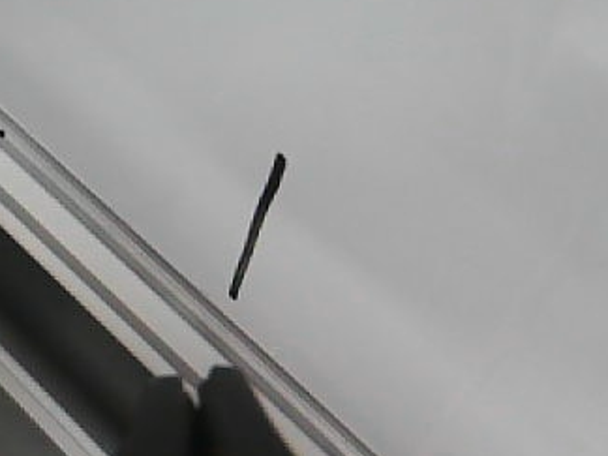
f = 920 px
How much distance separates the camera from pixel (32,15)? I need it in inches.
approx. 10.7 inches
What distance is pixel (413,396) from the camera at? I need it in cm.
approx. 26.0 centimeters
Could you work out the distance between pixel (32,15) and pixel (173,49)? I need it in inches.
approx. 2.6 inches
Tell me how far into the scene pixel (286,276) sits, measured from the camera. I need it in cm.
approx. 26.7 centimeters
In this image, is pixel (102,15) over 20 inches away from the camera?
no
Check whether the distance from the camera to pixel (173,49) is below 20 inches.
yes
